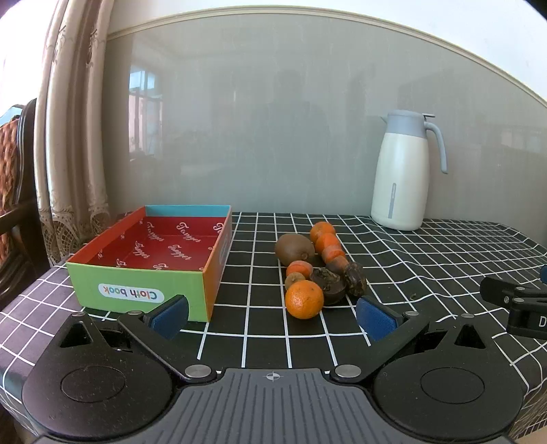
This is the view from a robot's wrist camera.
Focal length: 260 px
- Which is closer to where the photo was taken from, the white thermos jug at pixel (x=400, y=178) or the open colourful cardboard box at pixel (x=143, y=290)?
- the open colourful cardboard box
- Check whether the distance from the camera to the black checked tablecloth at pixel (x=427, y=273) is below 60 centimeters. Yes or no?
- yes
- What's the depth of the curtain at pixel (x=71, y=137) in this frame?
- 47.7 centimeters
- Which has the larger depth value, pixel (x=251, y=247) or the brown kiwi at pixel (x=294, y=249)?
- pixel (x=251, y=247)
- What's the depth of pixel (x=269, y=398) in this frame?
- 5.1 centimeters
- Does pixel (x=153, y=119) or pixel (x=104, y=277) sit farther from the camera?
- pixel (x=153, y=119)
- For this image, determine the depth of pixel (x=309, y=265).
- 31.0 centimeters
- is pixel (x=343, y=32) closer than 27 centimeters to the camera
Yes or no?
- no
